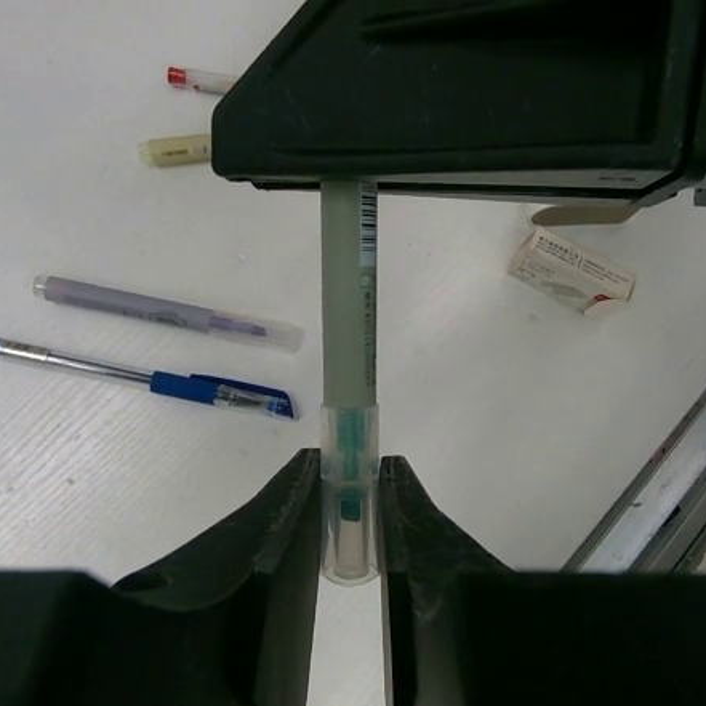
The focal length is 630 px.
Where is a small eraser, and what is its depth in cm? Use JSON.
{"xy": [572, 268], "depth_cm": 29.3}
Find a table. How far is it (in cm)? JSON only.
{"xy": [12, 482], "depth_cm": 27.0}
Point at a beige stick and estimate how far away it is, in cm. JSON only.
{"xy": [175, 149], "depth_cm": 29.7}
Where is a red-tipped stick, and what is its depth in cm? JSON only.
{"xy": [200, 76], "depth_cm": 31.0}
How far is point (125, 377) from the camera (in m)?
0.282
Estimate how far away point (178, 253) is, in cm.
29.7
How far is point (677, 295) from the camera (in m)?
0.332
